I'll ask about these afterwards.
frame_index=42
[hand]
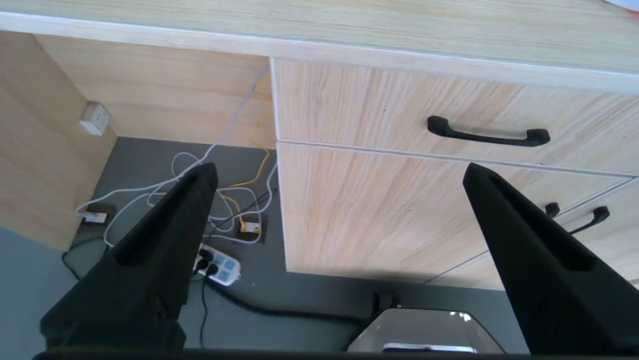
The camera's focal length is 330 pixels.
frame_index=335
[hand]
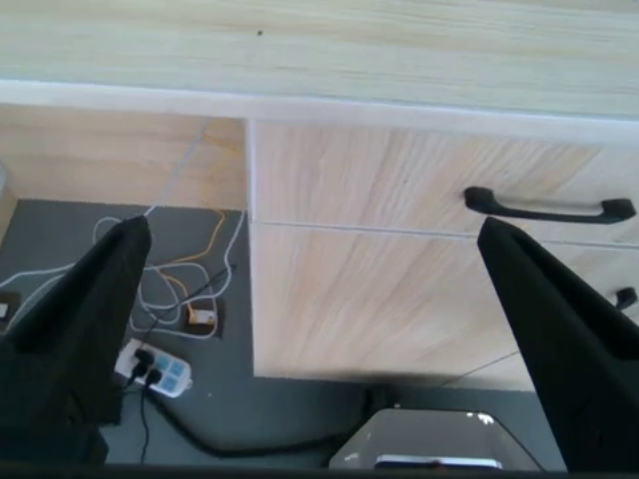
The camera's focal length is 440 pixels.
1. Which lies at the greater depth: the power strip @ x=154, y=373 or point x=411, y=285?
the power strip @ x=154, y=373
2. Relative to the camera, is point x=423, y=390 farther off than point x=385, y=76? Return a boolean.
true
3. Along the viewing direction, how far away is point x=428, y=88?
~26.5 cm
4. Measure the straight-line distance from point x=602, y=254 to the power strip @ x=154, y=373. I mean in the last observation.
~86.6 cm
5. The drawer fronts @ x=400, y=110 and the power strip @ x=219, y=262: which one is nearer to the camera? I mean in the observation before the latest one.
the drawer fronts
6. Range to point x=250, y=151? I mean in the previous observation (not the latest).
~117.4 cm
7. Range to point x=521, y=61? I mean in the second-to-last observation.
~27.2 cm
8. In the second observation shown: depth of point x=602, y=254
~42.8 cm
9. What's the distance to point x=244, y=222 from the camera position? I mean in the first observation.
~107.6 cm
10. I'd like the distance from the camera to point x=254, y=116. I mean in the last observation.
~25.6 cm
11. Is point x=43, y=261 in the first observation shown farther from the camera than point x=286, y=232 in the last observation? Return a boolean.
true
